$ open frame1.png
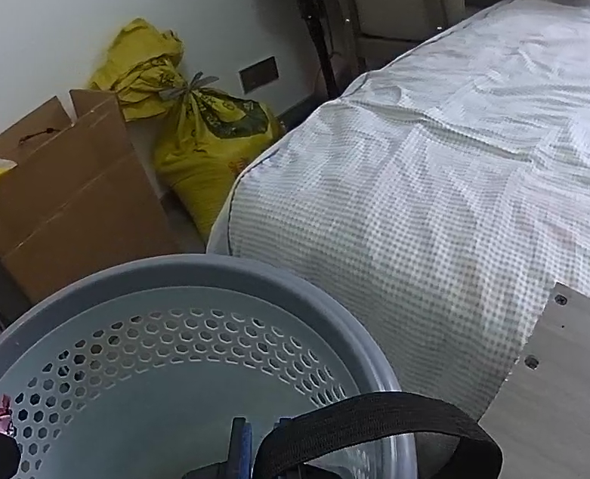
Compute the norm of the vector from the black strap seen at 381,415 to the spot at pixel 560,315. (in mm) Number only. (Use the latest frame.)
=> 181
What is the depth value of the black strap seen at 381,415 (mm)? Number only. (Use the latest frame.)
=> 102
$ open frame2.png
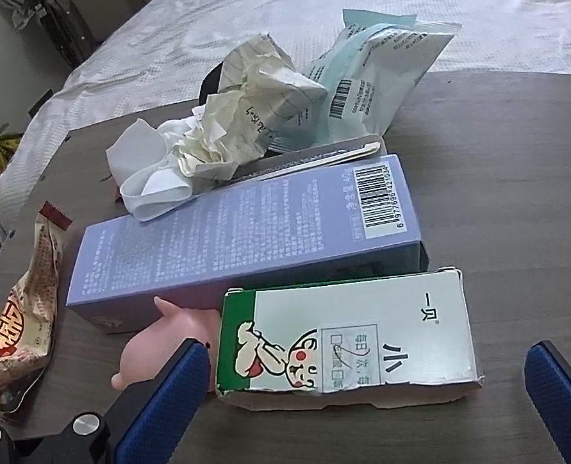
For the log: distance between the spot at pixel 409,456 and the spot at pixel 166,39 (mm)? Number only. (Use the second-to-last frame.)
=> 1279
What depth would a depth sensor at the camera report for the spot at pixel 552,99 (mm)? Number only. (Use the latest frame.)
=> 188
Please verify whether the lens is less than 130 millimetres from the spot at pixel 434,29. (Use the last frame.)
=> No
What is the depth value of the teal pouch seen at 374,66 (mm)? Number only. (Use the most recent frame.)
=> 185
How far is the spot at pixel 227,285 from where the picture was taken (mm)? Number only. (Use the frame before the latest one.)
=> 274
